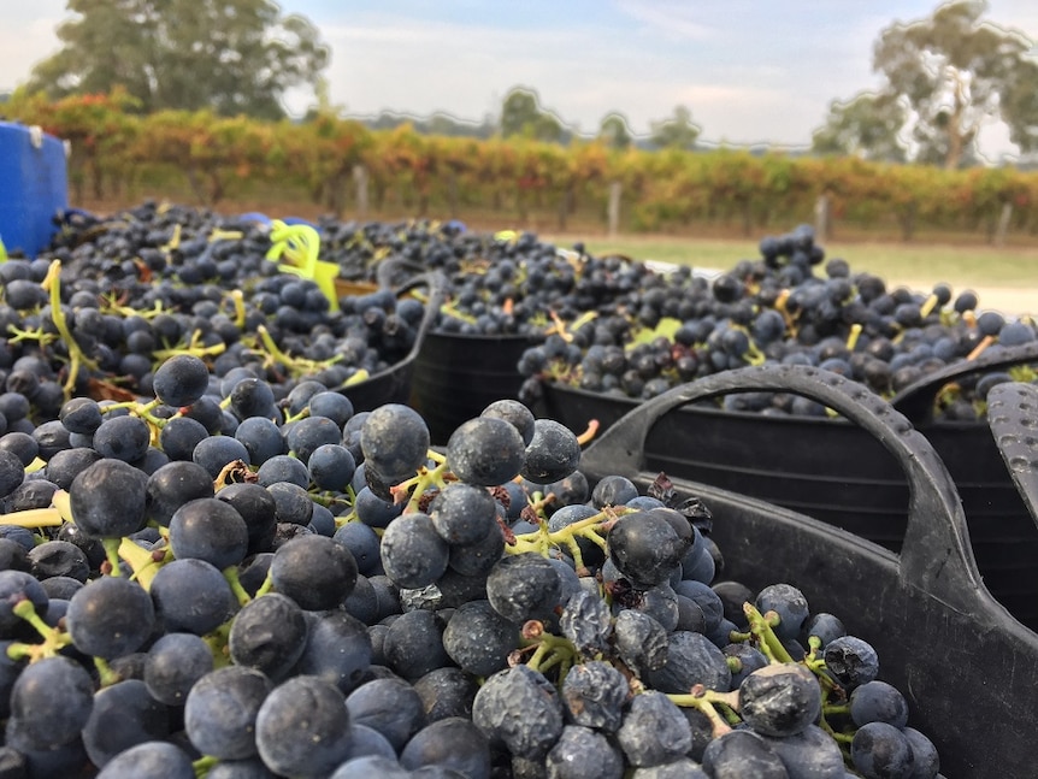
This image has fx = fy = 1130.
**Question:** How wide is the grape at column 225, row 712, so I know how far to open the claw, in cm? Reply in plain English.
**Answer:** The grape at column 225, row 712 measures 1.3 cm across.

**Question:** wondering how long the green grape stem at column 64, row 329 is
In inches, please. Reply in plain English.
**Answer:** Lengthwise, the green grape stem at column 64, row 329 comes in at around 1.8 in.

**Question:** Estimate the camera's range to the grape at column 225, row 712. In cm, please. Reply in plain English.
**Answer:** The grape at column 225, row 712 sits 20.5 cm from the camera.

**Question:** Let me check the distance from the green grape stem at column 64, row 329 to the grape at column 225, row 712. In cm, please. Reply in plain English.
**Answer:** The distance of the green grape stem at column 64, row 329 from the grape at column 225, row 712 is about 21.4 cm.

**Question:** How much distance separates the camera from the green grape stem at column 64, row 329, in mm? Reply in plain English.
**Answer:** From where the picture was taken, the green grape stem at column 64, row 329 is about 378 mm away.

